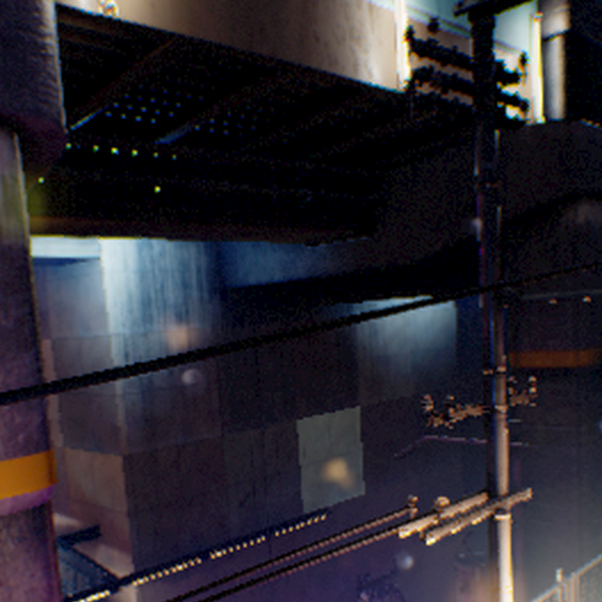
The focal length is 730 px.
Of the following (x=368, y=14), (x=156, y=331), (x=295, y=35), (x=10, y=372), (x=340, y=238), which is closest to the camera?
(x=10, y=372)

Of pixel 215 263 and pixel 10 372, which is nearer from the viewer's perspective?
pixel 10 372

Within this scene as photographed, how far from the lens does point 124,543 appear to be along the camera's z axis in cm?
1774

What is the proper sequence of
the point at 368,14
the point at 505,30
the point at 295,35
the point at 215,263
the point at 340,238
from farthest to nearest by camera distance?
the point at 215,263
the point at 340,238
the point at 505,30
the point at 368,14
the point at 295,35

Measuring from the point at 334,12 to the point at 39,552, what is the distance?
7.99 metres

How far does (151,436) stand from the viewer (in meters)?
18.2

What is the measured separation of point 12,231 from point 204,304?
13.5 m

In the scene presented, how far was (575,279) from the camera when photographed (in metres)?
14.2

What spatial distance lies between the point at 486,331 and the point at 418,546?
2088cm

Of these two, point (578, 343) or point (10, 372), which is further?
point (578, 343)

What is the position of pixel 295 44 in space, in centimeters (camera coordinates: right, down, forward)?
(-10, -320, 1002)

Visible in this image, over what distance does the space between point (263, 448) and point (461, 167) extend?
1000 cm

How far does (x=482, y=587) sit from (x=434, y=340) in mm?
14614

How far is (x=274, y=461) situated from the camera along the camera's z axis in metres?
21.3

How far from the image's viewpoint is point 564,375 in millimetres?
14330

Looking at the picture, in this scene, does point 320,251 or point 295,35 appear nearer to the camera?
point 295,35

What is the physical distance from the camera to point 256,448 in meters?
20.8

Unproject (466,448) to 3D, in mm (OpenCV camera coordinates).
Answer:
(7458, 6831, 32829)

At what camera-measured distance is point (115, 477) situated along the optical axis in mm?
17875

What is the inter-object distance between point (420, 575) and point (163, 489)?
1248cm

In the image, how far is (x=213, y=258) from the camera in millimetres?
20150

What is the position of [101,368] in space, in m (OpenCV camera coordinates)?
(-5.02, 1.76, 18.02)

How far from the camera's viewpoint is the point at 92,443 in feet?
60.9
